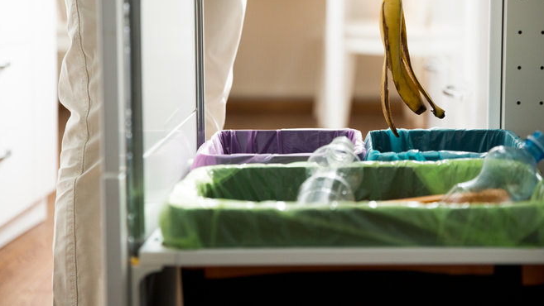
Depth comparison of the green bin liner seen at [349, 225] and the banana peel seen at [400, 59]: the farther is the banana peel.
